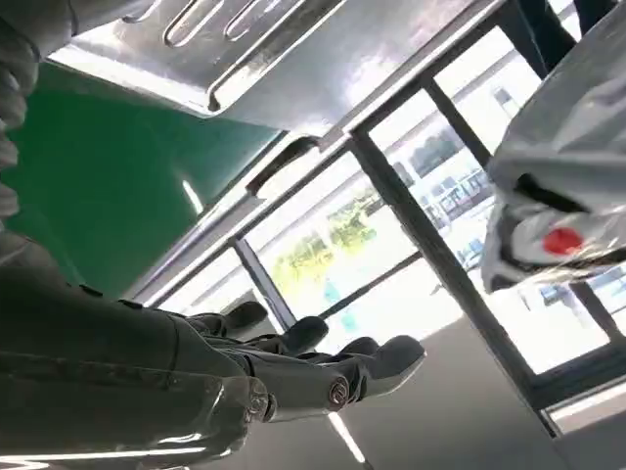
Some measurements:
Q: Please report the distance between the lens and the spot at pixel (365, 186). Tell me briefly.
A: The camera sees the spot at pixel (365, 186) at a depth of 384.0 centimeters.
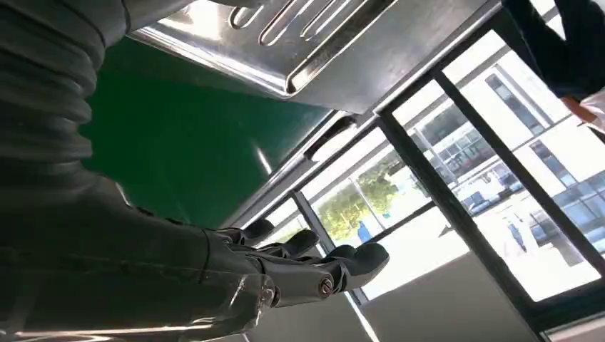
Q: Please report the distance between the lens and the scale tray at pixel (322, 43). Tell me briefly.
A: The camera sees the scale tray at pixel (322, 43) at a depth of 35.1 centimeters.
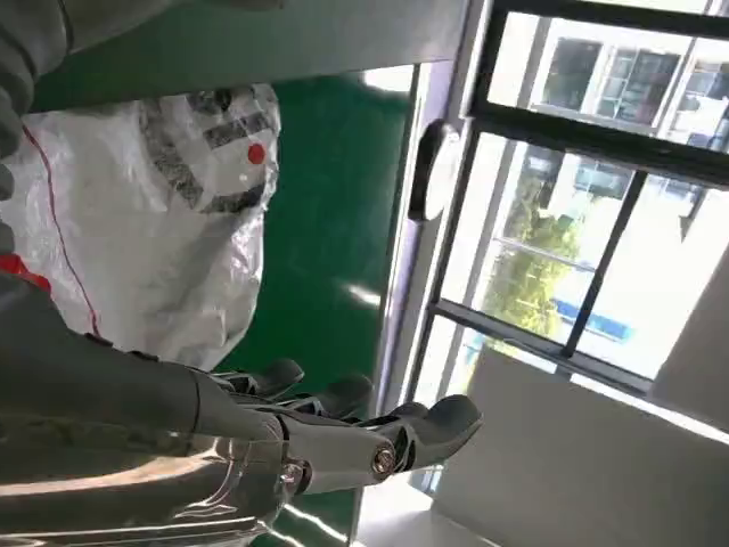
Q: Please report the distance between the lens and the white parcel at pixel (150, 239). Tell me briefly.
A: The camera sees the white parcel at pixel (150, 239) at a depth of 42.7 centimeters.
